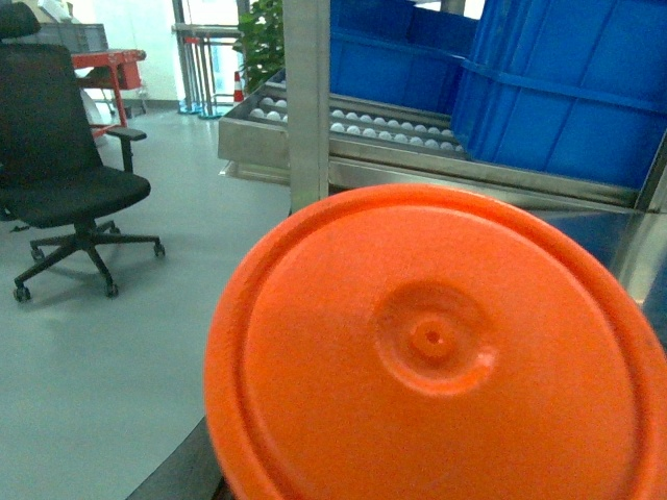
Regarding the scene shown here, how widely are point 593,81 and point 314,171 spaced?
0.510 m

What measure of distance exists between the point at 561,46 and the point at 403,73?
519 millimetres

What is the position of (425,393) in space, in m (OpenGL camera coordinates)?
(0.015, -0.024, -0.076)

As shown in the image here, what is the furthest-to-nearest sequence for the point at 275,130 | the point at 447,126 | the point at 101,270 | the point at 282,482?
the point at 101,270 → the point at 447,126 → the point at 275,130 → the point at 282,482

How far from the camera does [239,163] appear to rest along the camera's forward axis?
784mm

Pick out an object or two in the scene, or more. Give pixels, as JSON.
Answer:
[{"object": "black office chair", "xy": [63, 156]}]

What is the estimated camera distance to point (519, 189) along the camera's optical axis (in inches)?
30.50

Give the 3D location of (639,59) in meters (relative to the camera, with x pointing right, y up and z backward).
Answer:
(0.503, 0.339, -0.698)

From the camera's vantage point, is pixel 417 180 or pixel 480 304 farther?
pixel 417 180

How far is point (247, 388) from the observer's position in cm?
7.8

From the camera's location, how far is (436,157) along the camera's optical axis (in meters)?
0.761

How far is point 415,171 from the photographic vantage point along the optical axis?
0.754 m

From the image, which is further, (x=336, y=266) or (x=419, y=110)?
(x=419, y=110)

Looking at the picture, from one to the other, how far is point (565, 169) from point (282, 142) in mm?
539

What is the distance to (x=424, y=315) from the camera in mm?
82

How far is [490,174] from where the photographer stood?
2.528 feet

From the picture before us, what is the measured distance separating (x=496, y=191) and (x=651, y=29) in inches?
13.67

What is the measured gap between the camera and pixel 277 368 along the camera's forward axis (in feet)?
0.260
